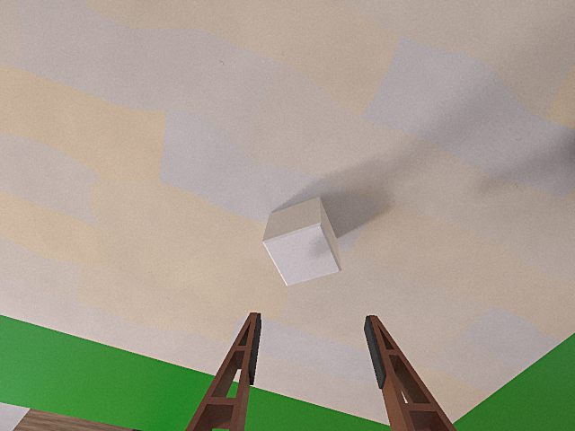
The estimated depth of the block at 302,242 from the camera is 152 millimetres.
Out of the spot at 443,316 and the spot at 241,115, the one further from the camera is the spot at 443,316.
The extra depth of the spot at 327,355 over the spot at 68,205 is 56 millimetres.
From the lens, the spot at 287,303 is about 220 millimetres away.
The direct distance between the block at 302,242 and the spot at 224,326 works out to 132 millimetres.
